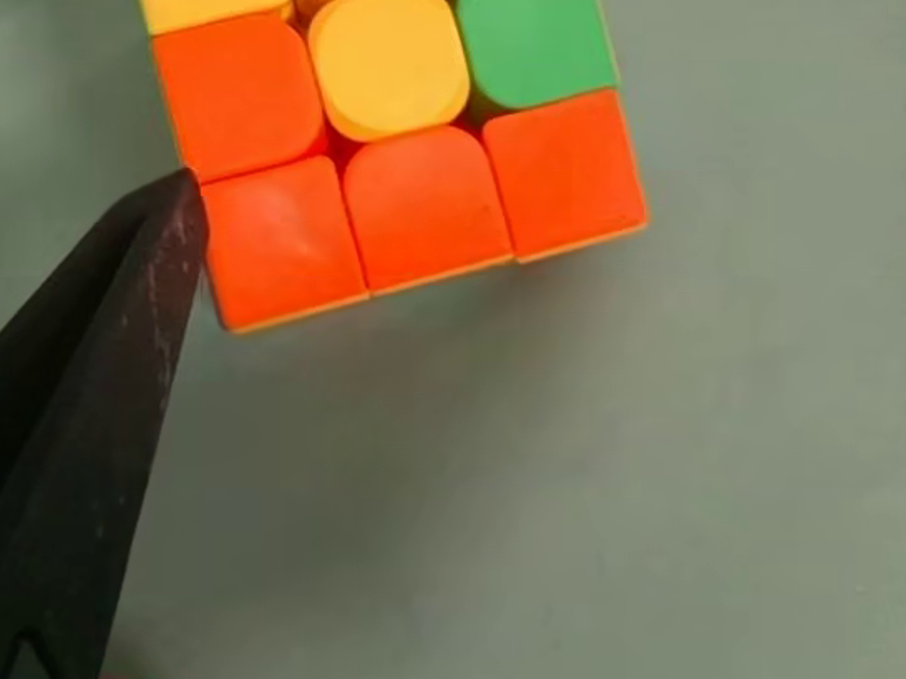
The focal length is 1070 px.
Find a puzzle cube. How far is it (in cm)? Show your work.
Pixel: (384, 67)
Endpoints: (167, 115), (600, 8)
Size in the image = √((600 - 167)² + (115 - 8)²) = 446 px
Physical size ≈ 5.6 cm
Distance from the camera = focal length · physical size / size in the image = 1070 · 5.6 / 446 = 13.4 cm
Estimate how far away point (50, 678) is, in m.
0.079
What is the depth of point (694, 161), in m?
0.195
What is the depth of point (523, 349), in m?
0.190
